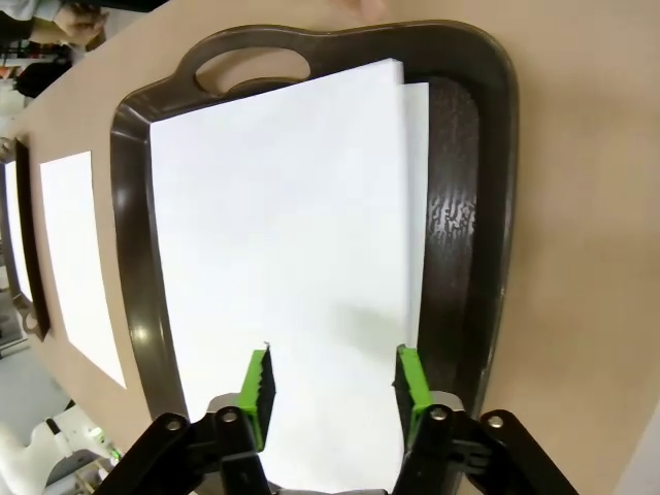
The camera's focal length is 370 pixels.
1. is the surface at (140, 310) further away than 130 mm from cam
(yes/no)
yes
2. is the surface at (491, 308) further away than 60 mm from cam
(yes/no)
yes
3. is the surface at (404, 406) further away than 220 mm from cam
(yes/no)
no
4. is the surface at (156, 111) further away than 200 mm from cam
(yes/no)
yes
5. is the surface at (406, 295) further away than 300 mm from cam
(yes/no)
no
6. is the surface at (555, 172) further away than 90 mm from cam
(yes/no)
yes
